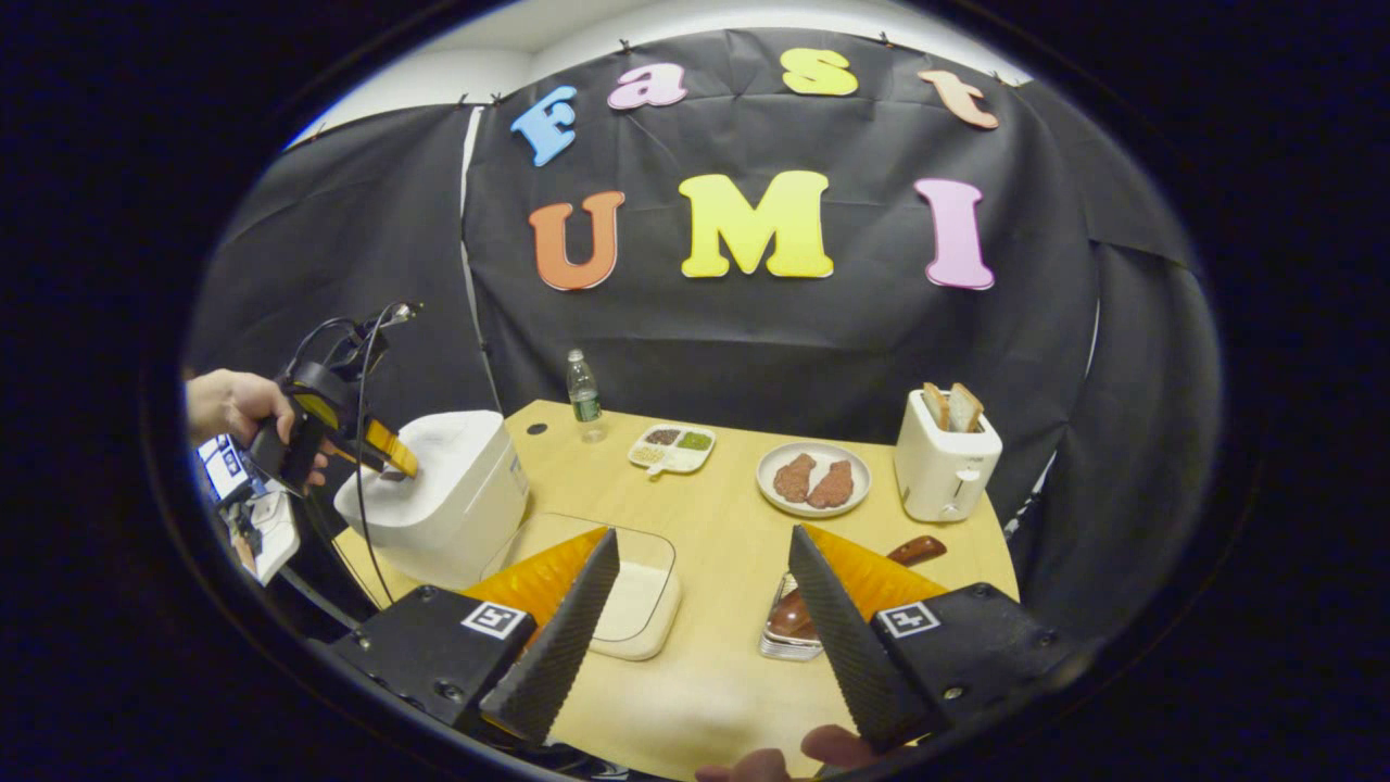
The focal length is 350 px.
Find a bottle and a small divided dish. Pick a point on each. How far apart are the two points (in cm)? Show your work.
Bottle: pixel (581, 381), depth ~ 72.2 cm
Small divided dish: pixel (673, 446), depth ~ 74.5 cm
Offset in the image plane ~ 25.4 cm
Depth offset = 74.5 - 72.2 = 2.3 cm
Straight-line distance = sqrt(offset in the image plane**2 + depth offset**2) = sqrt(25.4**2 + 2.3**2) = 25.5 cm
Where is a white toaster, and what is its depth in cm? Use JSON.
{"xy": [943, 459], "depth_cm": 40.4}
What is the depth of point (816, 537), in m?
0.129
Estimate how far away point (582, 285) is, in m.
0.900
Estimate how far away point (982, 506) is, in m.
0.445
